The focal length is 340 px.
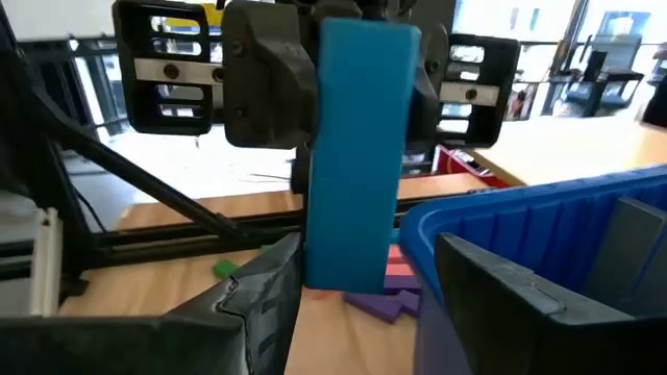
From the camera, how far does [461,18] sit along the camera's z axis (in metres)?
3.148

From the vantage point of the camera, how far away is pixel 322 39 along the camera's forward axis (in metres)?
0.086

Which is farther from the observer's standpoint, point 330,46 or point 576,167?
point 576,167

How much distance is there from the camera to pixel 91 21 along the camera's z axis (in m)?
2.262

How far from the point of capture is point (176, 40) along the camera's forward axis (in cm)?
15.0

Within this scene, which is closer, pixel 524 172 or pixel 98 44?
pixel 524 172

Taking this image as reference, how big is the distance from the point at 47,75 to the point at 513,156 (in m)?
2.888

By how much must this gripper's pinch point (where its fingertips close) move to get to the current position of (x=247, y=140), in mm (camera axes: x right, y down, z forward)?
(-51, -39, 37)

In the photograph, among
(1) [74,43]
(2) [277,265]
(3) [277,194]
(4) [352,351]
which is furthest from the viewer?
(1) [74,43]

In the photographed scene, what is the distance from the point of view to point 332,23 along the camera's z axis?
8.5 centimetres

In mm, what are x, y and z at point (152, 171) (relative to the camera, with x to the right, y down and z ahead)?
(-1337, -120, 2390)

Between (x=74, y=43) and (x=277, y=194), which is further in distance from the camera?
(x=74, y=43)

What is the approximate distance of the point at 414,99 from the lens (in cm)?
9.7

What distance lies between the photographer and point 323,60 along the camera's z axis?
87 millimetres

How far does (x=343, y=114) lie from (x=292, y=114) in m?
0.017

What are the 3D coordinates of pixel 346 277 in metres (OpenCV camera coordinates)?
(0.002, 0.027, 0.101)

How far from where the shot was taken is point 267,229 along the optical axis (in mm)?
545

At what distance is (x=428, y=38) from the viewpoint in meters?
0.146

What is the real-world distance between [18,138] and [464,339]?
0.514 metres

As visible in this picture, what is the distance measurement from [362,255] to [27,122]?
0.473m

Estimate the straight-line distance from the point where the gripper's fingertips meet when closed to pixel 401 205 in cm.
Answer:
56.3

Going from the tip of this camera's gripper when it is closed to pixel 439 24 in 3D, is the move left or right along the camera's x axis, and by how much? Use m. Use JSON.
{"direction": "right", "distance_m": 0.034}

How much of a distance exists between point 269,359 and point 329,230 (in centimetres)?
3.8

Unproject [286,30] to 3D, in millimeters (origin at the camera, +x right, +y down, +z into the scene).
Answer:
(-22, -63, 135)

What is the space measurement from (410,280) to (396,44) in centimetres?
42.7

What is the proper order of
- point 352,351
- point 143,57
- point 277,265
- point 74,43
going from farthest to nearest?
point 74,43
point 352,351
point 143,57
point 277,265

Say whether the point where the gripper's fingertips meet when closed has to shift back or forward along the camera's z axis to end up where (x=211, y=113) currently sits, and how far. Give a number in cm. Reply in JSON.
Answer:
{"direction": "forward", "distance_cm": 5.3}
